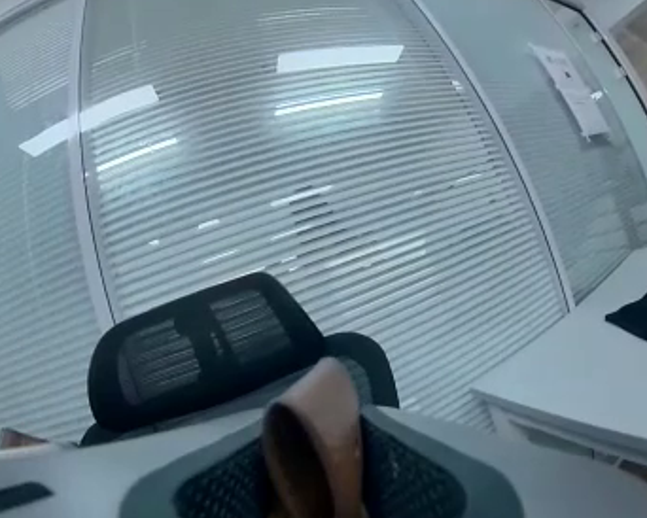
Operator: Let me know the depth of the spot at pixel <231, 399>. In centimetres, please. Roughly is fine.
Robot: Approx. 41 cm.
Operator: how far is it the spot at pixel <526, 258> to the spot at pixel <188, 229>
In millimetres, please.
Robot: Approx. 855 mm.
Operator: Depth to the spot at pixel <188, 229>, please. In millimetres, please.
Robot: Approx. 550 mm.
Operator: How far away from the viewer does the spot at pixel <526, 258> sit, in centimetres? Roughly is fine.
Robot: Approx. 70 cm.
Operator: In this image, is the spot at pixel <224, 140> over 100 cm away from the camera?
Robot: Nope.
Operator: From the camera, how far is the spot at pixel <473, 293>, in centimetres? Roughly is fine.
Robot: Approx. 65 cm.
